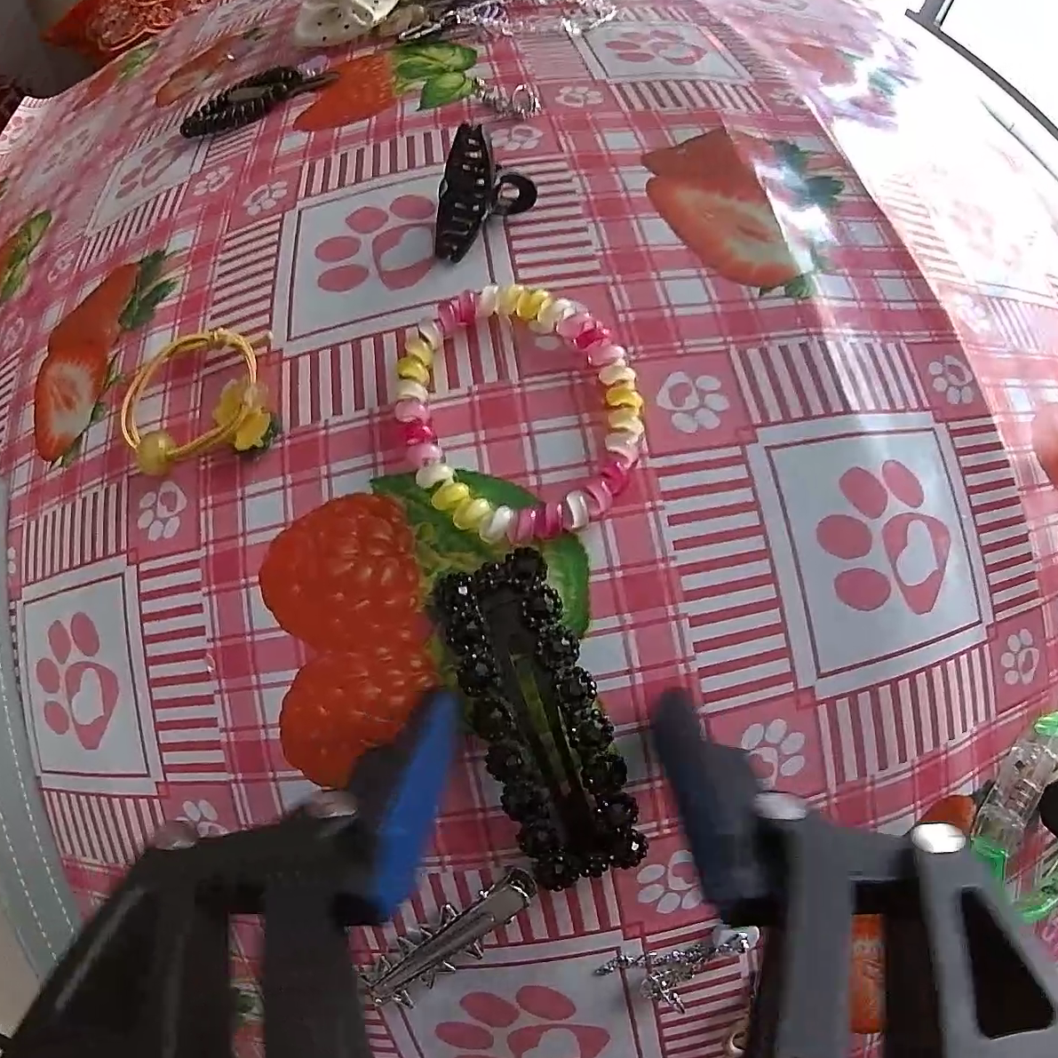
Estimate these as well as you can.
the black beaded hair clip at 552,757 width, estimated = 1.1 inches.
